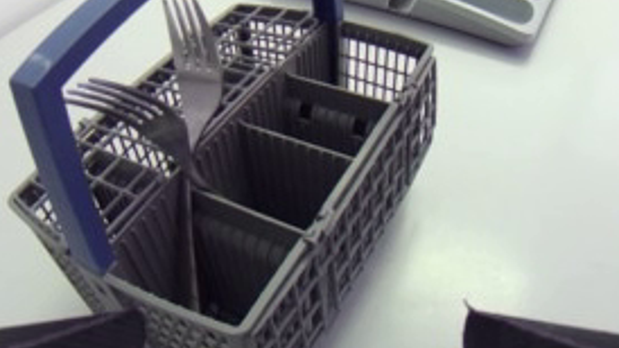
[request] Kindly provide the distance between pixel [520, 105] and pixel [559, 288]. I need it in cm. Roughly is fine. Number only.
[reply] 20
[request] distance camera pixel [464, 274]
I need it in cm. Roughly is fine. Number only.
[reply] 33
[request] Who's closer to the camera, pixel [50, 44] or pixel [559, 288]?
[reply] pixel [50, 44]
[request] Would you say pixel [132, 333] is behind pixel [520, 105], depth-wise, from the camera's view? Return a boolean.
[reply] false
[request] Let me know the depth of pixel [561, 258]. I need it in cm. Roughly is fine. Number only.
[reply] 33
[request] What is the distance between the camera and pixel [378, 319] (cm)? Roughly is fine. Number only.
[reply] 31
